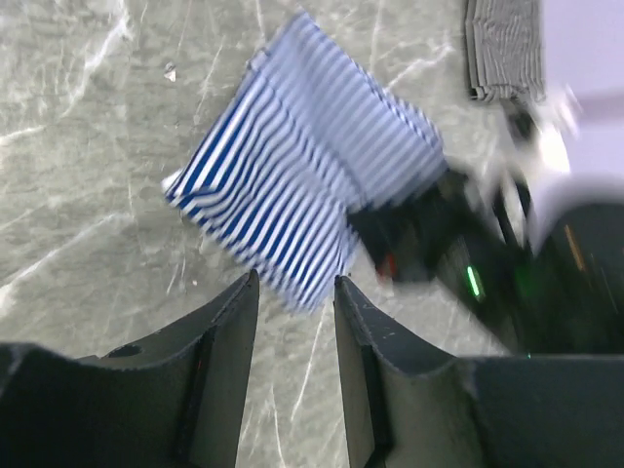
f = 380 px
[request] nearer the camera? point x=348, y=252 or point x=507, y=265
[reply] point x=507, y=265
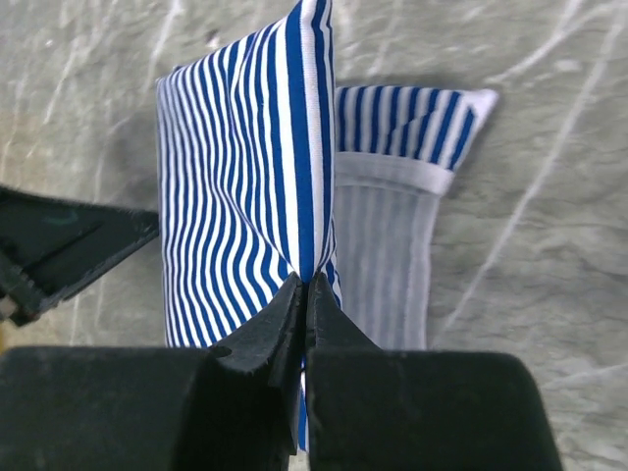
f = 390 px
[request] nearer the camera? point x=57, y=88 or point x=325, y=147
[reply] point x=325, y=147
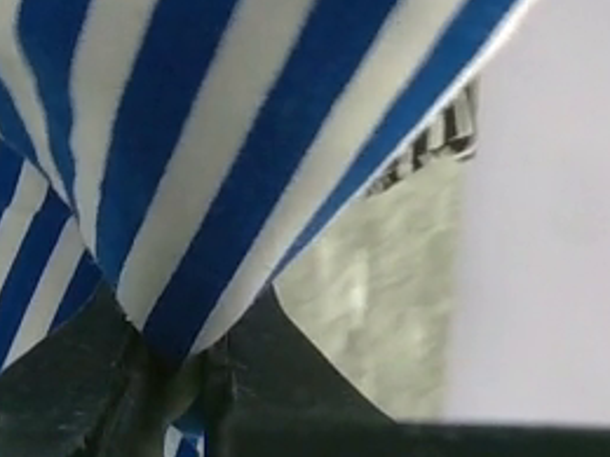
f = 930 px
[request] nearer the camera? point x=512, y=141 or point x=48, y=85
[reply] point x=48, y=85
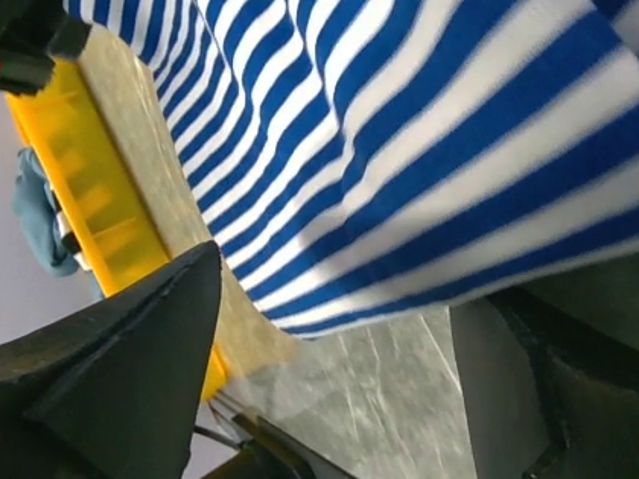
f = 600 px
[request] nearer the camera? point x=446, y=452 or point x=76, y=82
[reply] point x=446, y=452
